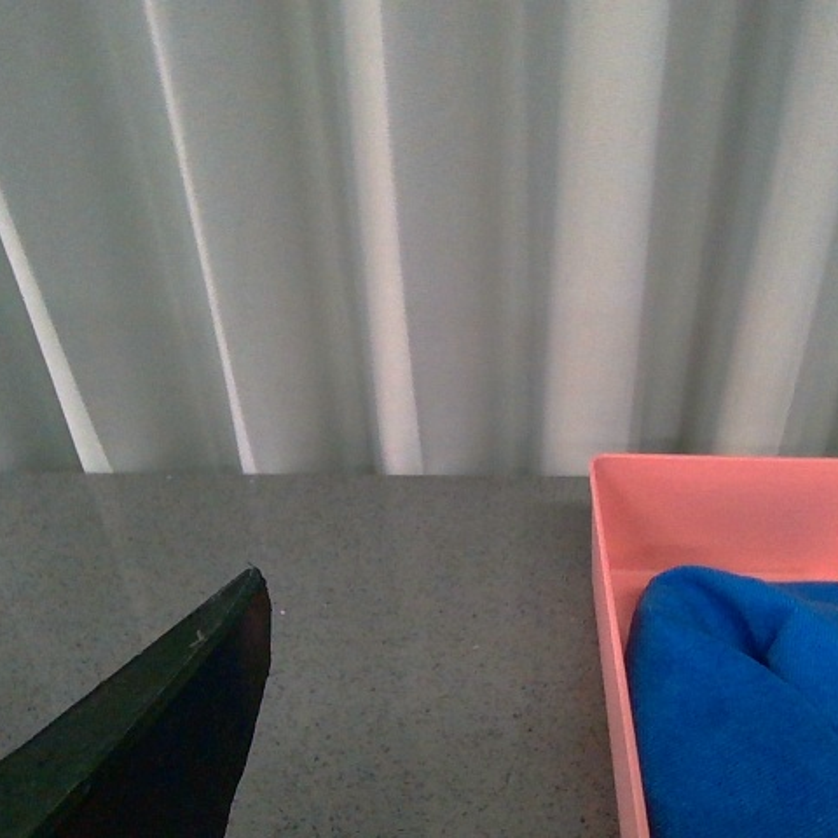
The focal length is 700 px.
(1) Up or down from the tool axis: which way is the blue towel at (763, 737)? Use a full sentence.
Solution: In the gripper's frame, the vertical direction toward the blue towel at (763, 737) is down.
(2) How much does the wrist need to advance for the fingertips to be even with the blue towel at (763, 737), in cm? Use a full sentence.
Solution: The approach depth from the fingertips to the blue towel is about 15.4 centimetres.
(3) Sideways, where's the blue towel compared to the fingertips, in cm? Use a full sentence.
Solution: Measured sideways from the fingers, the position of the blue towel is 13.5 centimetres to the right.
